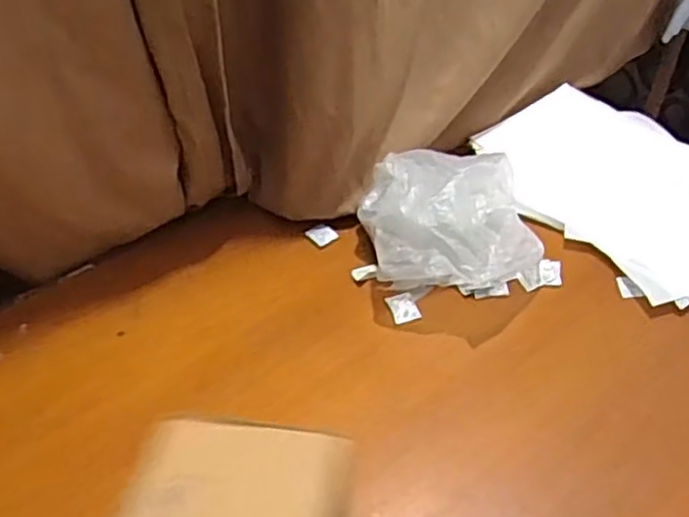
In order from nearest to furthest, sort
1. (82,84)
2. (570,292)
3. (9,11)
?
(9,11), (82,84), (570,292)

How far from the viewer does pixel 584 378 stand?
2.373 ft

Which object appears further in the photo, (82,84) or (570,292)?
(570,292)

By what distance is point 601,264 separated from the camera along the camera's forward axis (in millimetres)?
818

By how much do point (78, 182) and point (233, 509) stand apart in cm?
50.6

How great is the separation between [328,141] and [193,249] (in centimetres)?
21.1

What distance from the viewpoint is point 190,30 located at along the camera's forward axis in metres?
0.70

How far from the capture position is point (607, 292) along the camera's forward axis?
792mm

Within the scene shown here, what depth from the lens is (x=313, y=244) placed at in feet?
2.89

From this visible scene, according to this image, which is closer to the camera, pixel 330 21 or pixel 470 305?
pixel 330 21

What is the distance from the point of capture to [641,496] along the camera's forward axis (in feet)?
2.10

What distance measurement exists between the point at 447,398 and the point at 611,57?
693 mm

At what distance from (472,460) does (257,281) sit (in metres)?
0.31

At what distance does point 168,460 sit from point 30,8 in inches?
17.57

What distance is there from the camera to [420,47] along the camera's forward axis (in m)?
0.85

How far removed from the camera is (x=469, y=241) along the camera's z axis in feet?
2.42

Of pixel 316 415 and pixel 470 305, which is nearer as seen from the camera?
pixel 316 415

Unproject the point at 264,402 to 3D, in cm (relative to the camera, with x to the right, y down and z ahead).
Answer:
(-7.8, 14.3, 73.0)

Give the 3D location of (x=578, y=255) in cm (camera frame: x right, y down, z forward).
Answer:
(27.4, -0.3, 83.7)

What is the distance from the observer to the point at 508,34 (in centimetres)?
93.1

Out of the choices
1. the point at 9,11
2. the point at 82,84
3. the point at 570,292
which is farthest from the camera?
the point at 570,292

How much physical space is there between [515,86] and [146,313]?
58.2 centimetres

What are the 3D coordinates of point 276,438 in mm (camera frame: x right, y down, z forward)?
(-34, 92, 377)
